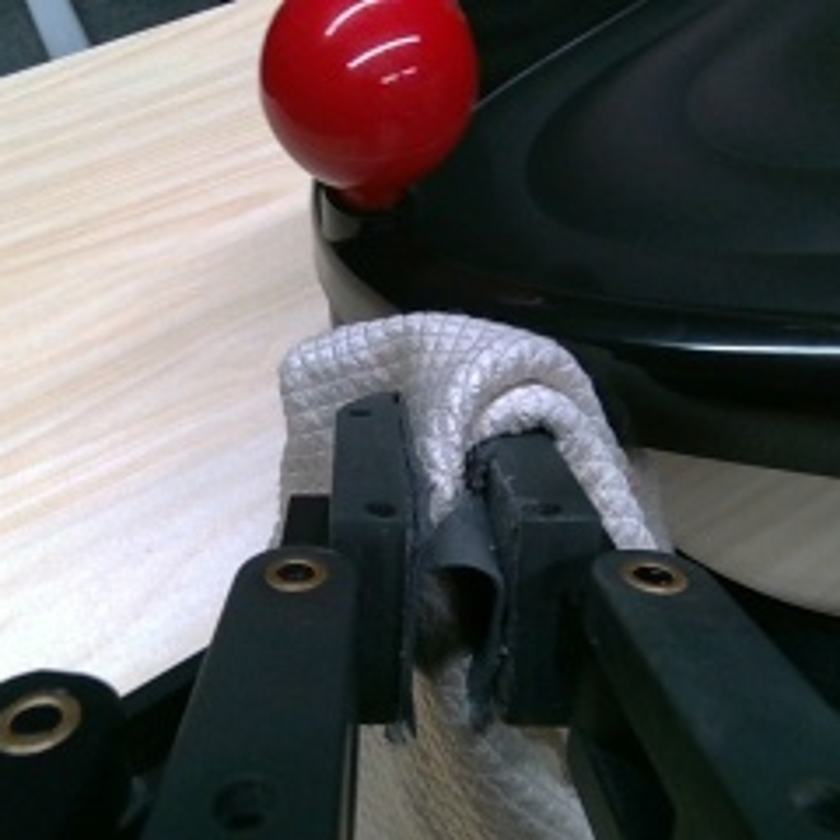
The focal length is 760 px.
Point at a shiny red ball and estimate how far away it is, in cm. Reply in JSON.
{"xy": [369, 78], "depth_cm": 10.2}
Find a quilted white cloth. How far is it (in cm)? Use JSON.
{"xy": [446, 372], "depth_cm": 9.8}
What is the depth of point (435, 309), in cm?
10.7
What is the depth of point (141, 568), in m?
0.218
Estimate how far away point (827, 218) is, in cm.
11.2
